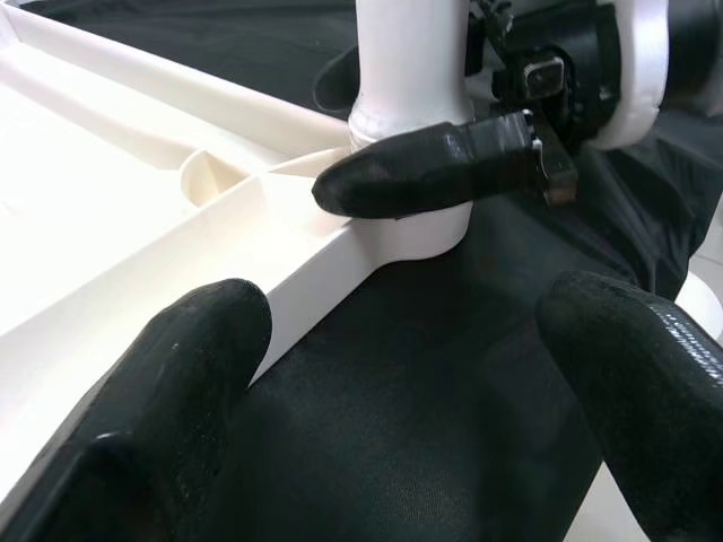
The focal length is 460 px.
Point (638, 442) vs point (449, 512): is the first one nearer the camera? Yes or no? yes
how far is point (38, 132) from point (449, 512) in real life
Report lengths in inches. 12.0
Could you work out the distance between point (427, 237) and point (528, 449)? Report lengths in inches. 3.4
